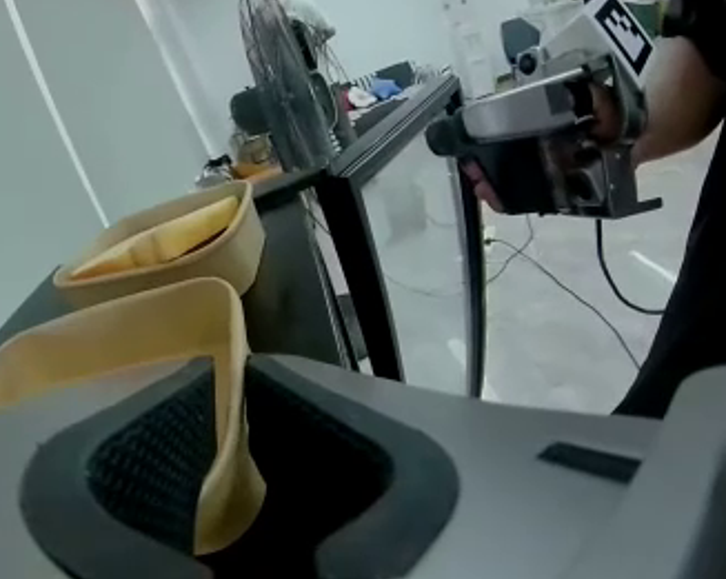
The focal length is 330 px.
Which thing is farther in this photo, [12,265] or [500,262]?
[500,262]

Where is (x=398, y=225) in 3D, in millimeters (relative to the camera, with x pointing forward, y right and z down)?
(496, 53, -90)

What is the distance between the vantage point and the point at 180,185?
1740 millimetres

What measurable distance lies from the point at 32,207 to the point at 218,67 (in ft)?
9.78

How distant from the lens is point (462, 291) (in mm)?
814

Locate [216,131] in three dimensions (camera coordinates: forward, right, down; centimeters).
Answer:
(236.0, -115.4, -128.6)

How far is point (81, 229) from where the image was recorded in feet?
2.59

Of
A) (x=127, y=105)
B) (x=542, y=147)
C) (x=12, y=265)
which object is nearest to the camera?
(x=542, y=147)

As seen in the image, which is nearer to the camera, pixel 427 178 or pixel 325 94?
pixel 427 178

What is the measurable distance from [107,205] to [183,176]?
96.8 centimetres

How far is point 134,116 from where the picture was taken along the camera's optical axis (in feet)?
4.10

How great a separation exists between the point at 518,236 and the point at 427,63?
2611 millimetres

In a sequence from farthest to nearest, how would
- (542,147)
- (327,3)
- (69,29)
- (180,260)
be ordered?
(327,3) > (69,29) > (542,147) > (180,260)

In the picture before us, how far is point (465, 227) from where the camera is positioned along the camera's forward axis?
0.70m

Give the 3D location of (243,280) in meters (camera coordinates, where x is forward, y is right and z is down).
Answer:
(0.215, -0.077, -0.004)

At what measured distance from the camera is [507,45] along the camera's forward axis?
2998 millimetres

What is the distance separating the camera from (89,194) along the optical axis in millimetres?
851

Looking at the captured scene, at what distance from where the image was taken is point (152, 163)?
4.554 ft

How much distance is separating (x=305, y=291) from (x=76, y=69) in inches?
57.47

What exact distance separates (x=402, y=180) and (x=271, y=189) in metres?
0.23

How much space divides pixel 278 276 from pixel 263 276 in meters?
0.01

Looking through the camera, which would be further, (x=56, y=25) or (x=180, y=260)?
(x=56, y=25)

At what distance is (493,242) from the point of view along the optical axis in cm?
181.3
